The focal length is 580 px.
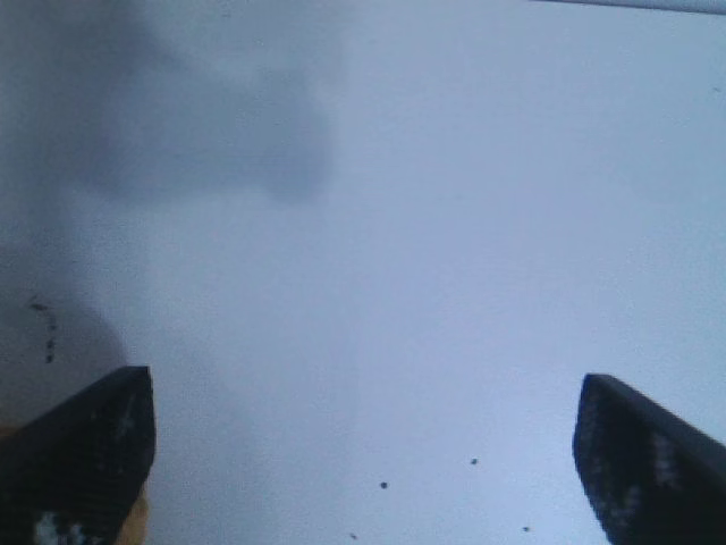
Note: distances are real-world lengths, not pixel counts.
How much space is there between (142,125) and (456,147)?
16.2cm

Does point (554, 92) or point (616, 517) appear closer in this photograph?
point (616, 517)

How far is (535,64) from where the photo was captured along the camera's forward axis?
0.303 metres

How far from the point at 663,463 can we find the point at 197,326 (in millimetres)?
246

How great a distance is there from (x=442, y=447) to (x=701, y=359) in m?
0.139

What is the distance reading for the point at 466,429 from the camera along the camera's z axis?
0.299m

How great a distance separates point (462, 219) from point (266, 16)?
146 mm

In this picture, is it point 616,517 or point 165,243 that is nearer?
point 616,517

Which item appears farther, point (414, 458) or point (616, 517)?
point (414, 458)

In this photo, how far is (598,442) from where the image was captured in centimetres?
11.2

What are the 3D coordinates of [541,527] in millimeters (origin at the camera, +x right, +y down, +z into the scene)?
(89, 136, 298)

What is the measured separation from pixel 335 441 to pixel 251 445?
0.043 meters

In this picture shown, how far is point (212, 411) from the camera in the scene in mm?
298

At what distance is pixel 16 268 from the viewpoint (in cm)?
29.6

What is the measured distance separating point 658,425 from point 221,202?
9.64 inches

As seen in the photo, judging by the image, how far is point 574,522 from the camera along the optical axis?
0.298m

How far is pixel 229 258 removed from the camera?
0.984ft

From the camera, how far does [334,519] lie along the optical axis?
0.976ft

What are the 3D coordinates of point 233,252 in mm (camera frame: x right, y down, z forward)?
(-69, -4, 300)

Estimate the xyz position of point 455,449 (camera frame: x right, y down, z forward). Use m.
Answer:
(0.045, 0.097, 0.299)

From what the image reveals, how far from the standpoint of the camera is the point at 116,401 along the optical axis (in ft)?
0.339
